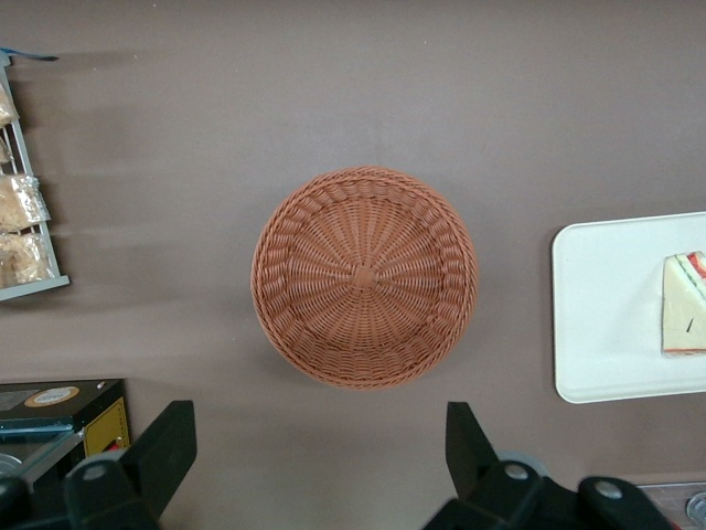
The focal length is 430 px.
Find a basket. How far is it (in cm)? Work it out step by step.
Pixel: (364, 282)
Edges: (285, 357), (443, 198)
Apparent span = sqrt((443 - 285)^2 + (357 - 198)^2) = 224 px
Actual span ≈ 29.1 cm
Depth = focal length * actual span / apparent span = 430 * 29.1 / 224 = 55.9 cm
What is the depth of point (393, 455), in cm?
64.8
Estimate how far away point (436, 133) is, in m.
0.58
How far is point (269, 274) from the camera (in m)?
0.57
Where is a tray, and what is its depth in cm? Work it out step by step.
Pixel: (607, 264)
Edges: (628, 220), (632, 397)
Apparent span = sqrt((632 - 628)^2 + (397 - 220)^2) = 177 px
Actual span ≈ 26.2 cm
Depth = focal length * actual span / apparent span = 430 * 26.2 / 177 = 63.6 cm
